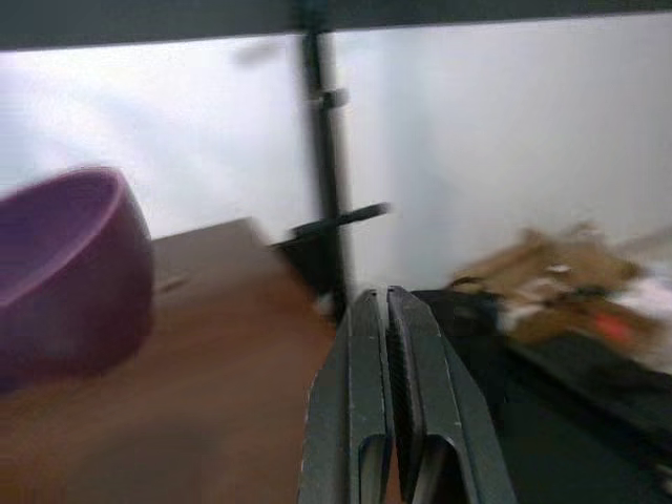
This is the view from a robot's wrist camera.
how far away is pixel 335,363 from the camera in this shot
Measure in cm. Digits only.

8.1

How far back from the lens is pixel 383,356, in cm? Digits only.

8.2

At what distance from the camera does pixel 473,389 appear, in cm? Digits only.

7.7

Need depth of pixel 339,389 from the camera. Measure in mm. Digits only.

75

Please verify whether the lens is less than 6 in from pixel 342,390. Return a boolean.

true

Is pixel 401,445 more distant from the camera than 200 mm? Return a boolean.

false

